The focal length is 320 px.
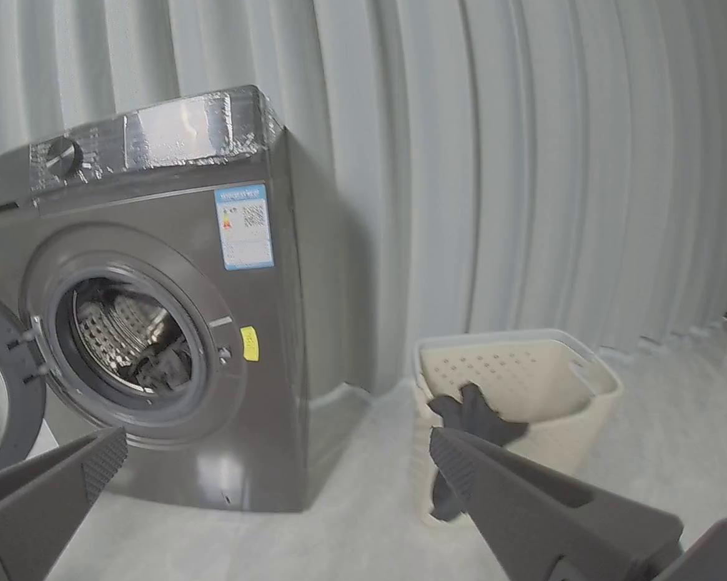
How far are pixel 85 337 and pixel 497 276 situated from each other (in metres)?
1.078

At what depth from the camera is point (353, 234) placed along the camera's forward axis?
89.2 centimetres

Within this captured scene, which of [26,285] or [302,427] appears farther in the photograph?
[302,427]

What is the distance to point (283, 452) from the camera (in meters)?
0.559

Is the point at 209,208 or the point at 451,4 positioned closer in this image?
the point at 209,208

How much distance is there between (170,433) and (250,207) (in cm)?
46.4

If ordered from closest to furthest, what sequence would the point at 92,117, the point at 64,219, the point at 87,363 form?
1. the point at 64,219
2. the point at 87,363
3. the point at 92,117

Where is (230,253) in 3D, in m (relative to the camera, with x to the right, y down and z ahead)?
(-0.176, -0.049, 0.408)

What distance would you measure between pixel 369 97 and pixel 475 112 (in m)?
0.280

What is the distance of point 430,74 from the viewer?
75.8 centimetres

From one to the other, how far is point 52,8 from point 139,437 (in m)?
1.311

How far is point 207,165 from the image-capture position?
359 mm

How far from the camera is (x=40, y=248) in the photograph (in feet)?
1.167

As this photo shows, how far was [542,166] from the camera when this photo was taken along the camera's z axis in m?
0.903

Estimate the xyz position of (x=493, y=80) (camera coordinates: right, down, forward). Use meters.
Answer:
(0.376, -0.540, 0.771)

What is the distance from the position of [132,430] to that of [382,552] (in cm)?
57.4

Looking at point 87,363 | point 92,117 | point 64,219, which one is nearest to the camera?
point 64,219

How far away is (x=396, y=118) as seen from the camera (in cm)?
79.2

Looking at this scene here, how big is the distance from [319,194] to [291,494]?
27.93 inches

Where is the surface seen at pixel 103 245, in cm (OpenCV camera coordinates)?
(-38.4, -6.5, 38.0)

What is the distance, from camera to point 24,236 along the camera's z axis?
337mm

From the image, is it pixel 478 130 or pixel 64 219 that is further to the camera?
pixel 478 130

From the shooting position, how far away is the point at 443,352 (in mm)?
742
